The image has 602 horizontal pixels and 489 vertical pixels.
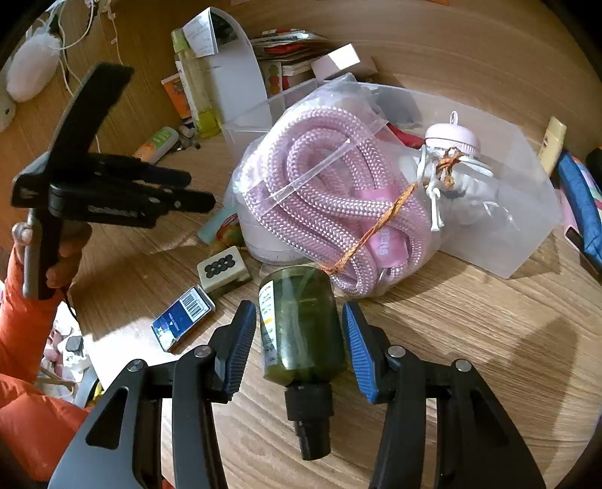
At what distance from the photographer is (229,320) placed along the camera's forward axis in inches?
5.69

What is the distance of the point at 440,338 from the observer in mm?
112

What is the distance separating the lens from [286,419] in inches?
3.98

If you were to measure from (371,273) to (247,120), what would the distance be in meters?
0.159

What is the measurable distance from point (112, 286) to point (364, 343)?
0.759 ft

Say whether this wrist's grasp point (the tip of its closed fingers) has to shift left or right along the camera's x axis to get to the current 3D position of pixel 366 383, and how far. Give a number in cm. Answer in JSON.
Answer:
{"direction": "right", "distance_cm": 2.3}

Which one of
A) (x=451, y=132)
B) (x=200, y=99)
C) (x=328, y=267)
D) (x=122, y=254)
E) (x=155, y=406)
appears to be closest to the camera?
(x=155, y=406)

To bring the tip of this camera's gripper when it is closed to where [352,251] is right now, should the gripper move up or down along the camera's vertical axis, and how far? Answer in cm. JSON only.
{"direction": "up", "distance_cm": 3.4}

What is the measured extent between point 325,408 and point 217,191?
22.5cm

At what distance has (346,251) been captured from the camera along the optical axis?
11.2 cm

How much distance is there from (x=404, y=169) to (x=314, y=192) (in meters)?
0.045

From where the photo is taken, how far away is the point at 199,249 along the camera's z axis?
18.7 centimetres

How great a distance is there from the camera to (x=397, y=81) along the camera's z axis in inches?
10.03

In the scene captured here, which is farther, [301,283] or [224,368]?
[301,283]

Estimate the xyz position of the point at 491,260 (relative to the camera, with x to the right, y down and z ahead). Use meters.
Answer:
(0.138, 0.010, 0.120)

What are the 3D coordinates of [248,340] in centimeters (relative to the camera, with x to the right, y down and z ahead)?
(-2.1, 4.1, 9.6)

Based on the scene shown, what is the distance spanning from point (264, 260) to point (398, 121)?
217 millimetres

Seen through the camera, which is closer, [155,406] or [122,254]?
[155,406]

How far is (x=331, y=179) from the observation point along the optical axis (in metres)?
0.102

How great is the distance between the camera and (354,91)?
0.280ft

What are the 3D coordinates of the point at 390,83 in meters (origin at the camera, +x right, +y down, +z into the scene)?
(0.144, -0.248, 0.263)

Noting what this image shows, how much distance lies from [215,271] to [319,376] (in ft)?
0.334

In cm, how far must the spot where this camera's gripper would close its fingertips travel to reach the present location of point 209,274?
6.9

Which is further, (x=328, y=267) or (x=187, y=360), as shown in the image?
(x=328, y=267)

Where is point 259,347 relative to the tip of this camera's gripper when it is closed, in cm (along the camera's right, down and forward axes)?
(-2.3, 2.4, 0.1)

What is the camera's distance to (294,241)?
11.3 cm

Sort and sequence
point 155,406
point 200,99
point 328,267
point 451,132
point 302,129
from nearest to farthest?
point 155,406 < point 302,129 < point 328,267 < point 451,132 < point 200,99
